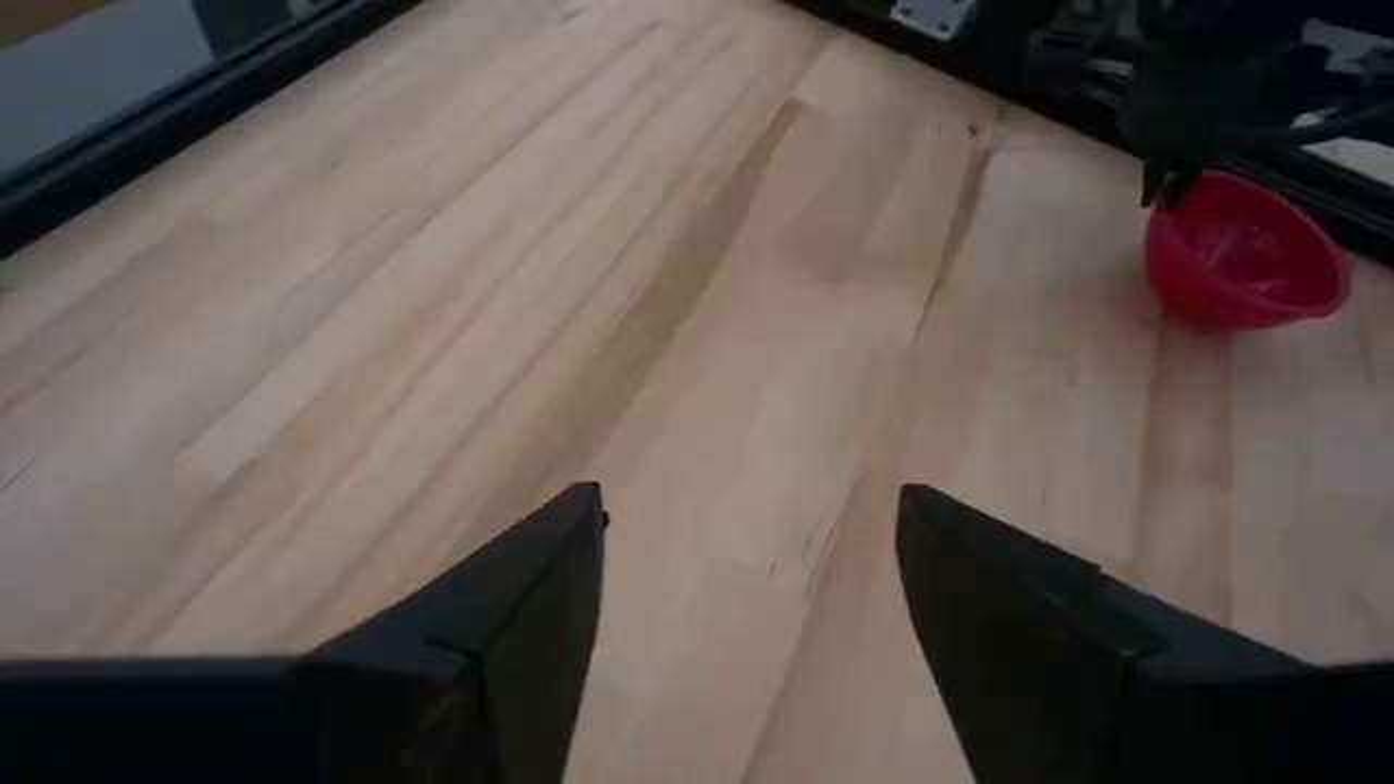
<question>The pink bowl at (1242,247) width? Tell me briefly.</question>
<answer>Looks like 12.1 cm.</answer>
